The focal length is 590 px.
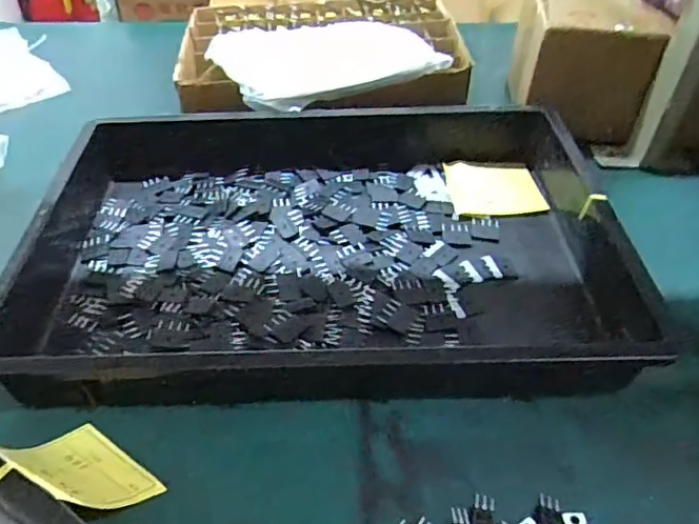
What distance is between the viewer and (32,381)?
469mm

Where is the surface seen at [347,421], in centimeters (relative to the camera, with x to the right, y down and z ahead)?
(-0.2, 13.1, 48.5)

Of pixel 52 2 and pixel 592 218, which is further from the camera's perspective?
pixel 52 2

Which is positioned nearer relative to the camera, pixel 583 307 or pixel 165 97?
pixel 583 307

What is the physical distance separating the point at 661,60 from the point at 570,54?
0.102 m

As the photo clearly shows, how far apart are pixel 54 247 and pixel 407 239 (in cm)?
37.4

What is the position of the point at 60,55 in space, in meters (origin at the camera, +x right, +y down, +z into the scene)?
(-0.513, -0.367, 1.030)

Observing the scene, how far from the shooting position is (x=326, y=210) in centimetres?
66.3

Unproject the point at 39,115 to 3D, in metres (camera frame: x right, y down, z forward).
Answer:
(-0.458, -0.216, 0.855)

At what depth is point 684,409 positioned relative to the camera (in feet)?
1.568

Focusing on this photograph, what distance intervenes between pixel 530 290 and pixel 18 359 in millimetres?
453

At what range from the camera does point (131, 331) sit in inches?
20.92

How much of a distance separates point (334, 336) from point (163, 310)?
0.537 feet

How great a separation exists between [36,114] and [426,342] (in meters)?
0.690

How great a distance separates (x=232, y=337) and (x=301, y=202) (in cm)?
20.7

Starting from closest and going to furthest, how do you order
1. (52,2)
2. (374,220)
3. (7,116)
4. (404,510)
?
1. (404,510)
2. (374,220)
3. (7,116)
4. (52,2)

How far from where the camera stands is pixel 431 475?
44.7 centimetres

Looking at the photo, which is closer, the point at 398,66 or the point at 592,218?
the point at 592,218

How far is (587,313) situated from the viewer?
54.0cm

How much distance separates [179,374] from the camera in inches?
19.98

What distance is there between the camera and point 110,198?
0.687 metres

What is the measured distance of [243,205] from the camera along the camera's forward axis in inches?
26.03

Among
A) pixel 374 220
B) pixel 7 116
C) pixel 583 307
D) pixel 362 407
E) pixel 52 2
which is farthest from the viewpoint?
pixel 52 2
